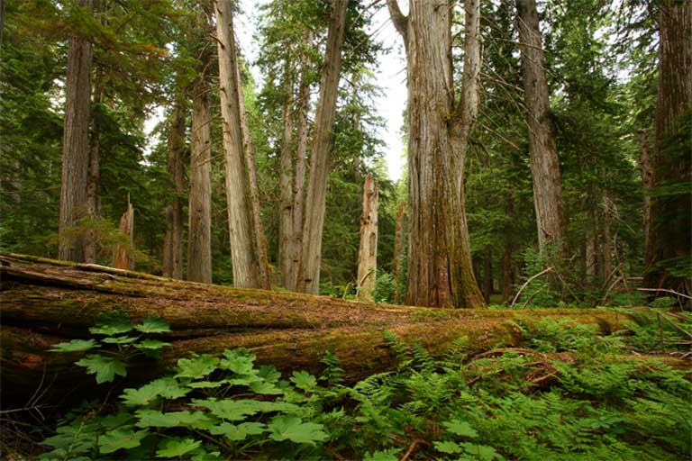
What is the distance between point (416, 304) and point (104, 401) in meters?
4.03

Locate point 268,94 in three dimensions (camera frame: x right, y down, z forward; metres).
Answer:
(-2.66, -4.68, 11.26)

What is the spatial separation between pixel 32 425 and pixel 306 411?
152 cm

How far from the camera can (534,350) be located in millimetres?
3086

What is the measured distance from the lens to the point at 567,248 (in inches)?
312

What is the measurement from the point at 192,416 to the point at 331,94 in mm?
7585

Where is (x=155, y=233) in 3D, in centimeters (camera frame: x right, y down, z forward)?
(-771, 13, 1320)

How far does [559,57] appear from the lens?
8633 mm

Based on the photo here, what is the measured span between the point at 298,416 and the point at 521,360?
6.22 ft

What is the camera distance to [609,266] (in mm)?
9969

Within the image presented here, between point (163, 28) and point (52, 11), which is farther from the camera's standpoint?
point (163, 28)

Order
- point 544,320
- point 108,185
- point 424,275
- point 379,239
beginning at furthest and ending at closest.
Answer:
point 379,239
point 108,185
point 424,275
point 544,320

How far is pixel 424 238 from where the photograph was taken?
17.0ft

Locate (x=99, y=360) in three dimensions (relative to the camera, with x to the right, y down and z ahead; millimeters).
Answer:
(-1373, 726, 1818)

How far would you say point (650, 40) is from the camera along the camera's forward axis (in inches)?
341

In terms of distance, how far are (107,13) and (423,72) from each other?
9.26 meters

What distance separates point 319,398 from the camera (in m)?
2.04

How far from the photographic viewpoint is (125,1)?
912 centimetres

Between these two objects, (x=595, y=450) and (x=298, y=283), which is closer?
(x=595, y=450)

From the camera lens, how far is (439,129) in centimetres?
535

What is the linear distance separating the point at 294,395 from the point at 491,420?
3.75 ft

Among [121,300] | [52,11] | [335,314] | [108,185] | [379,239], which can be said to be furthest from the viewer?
[379,239]

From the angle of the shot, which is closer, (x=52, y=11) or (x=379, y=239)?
(x=52, y=11)
